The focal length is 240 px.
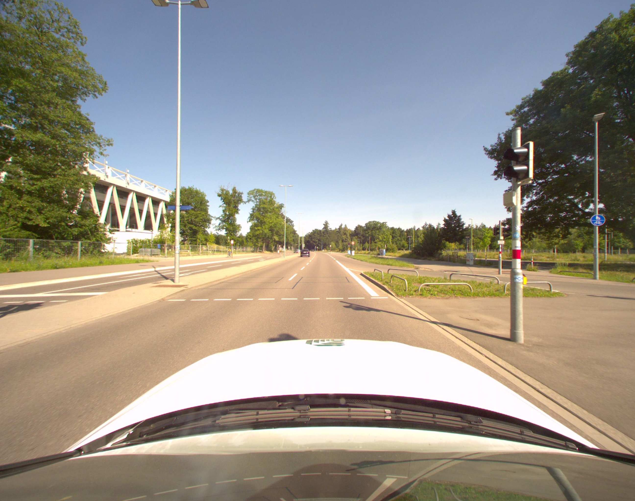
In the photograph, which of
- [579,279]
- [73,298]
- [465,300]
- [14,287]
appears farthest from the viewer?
[579,279]

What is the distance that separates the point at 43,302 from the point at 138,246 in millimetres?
38040

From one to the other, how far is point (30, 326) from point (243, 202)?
75626 millimetres

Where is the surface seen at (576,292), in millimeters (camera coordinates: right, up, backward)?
(9079, -1539, -8473)

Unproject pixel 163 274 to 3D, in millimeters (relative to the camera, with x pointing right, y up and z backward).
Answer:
(-10395, -1665, -15579)

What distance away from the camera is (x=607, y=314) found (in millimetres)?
5494

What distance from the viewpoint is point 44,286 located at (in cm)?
1099

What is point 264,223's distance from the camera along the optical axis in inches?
3050

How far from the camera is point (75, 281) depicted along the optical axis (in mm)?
12819

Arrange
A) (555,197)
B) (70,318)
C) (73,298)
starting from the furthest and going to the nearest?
(555,197) → (73,298) → (70,318)

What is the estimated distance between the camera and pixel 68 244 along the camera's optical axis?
2185 cm

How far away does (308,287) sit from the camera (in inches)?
380

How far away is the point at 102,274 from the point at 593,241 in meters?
69.8

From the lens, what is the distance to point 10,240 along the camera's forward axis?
61.7 ft

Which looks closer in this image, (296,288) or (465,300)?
(465,300)

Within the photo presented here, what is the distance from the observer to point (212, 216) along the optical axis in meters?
71.3

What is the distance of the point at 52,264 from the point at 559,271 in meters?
34.3

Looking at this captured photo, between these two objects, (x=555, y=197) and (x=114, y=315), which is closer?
(x=114, y=315)

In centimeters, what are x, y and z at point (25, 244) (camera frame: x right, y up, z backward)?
(-2365, 35, -1895)

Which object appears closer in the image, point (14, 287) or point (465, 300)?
point (465, 300)

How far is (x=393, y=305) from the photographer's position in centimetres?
650

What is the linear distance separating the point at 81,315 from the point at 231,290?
162 inches

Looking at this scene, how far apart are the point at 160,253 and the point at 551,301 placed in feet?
159
